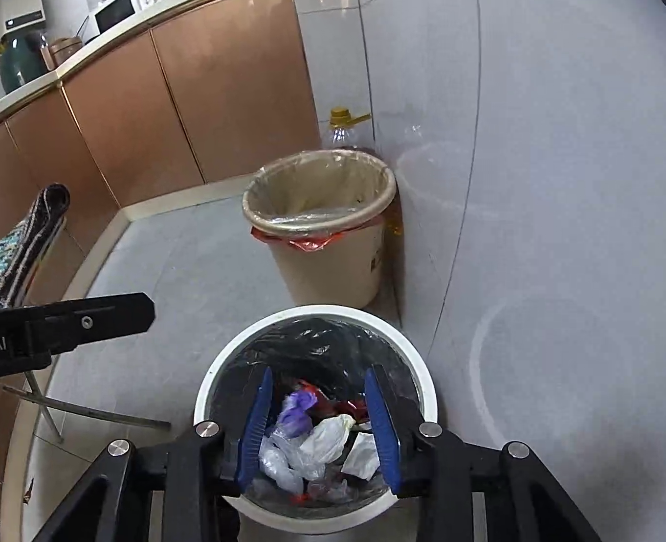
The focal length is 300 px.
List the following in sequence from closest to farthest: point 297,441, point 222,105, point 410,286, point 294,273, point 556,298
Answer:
point 556,298
point 297,441
point 410,286
point 294,273
point 222,105

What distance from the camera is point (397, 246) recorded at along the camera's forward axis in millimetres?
571

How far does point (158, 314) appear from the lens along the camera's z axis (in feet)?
2.34

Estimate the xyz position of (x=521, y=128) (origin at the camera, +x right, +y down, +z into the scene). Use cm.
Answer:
(8.9, -6.9, 11.1)

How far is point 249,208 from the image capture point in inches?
19.18

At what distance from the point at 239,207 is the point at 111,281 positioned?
53.4 cm

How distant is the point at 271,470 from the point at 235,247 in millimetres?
678

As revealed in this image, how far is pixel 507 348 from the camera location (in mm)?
153

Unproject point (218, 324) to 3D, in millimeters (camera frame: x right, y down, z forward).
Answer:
(-268, 124, 667)

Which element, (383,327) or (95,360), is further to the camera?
(95,360)

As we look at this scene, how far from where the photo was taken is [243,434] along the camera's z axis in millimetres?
71

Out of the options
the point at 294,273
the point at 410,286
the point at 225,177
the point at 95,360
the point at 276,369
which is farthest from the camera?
the point at 225,177

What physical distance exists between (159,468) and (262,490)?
0.828ft

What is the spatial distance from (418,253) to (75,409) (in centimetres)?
66.1

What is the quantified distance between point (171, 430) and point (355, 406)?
0.41 m

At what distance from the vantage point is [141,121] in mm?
790

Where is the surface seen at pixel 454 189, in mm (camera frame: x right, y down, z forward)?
(99, -68, 227)

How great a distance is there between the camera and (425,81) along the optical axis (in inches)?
9.22

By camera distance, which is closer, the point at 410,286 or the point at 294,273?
the point at 410,286

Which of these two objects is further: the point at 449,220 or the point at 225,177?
the point at 225,177

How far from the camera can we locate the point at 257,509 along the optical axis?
0.19 metres

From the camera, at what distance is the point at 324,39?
0.55 meters

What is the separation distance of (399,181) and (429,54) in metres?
0.28
